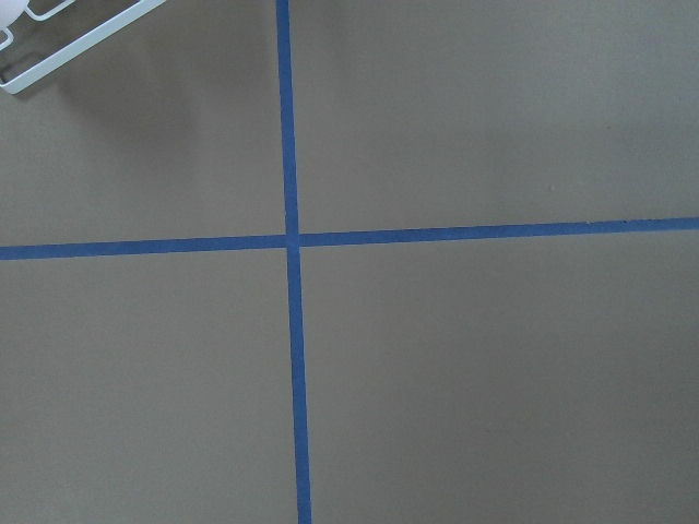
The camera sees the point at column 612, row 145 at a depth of 0.406 m.
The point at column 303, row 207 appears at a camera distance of 0.386 m.
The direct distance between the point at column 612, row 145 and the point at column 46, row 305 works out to 0.450 m.
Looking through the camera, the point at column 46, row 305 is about 0.369 m away.
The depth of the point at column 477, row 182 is 0.396 m.
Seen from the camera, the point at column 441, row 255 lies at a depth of 0.391 m.
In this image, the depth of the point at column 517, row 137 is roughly 0.401 m.
